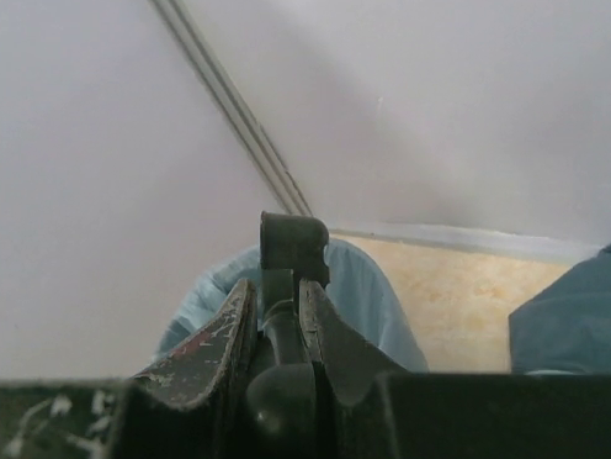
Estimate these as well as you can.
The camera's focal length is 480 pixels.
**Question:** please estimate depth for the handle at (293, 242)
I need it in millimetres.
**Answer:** About 188 millimetres from the camera.

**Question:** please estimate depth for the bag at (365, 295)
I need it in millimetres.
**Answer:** About 437 millimetres from the camera.

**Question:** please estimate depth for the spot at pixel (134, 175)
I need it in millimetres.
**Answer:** About 688 millimetres from the camera.

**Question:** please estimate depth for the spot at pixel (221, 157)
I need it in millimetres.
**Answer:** About 798 millimetres from the camera.

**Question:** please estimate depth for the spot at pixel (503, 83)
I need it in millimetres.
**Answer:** About 543 millimetres from the camera.

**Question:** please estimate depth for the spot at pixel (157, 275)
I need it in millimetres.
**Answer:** About 730 millimetres from the camera.

